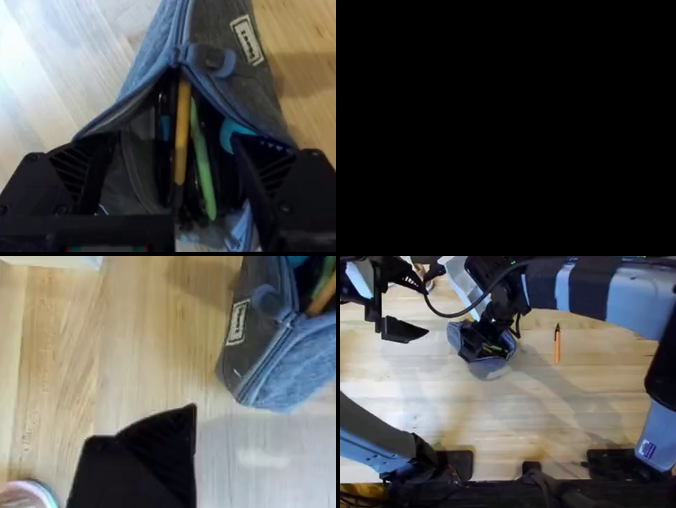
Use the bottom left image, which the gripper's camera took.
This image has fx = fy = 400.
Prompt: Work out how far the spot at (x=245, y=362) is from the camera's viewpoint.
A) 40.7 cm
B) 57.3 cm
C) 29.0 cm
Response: C)

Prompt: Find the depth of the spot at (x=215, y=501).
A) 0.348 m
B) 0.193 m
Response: A)

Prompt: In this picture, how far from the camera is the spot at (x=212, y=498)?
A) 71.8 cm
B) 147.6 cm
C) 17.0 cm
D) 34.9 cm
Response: D)

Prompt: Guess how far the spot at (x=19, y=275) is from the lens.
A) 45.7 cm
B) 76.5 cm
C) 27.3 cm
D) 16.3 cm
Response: A)

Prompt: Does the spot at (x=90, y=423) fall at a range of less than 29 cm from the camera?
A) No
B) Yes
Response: A)

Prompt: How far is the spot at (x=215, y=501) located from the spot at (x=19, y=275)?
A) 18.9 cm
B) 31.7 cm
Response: B)

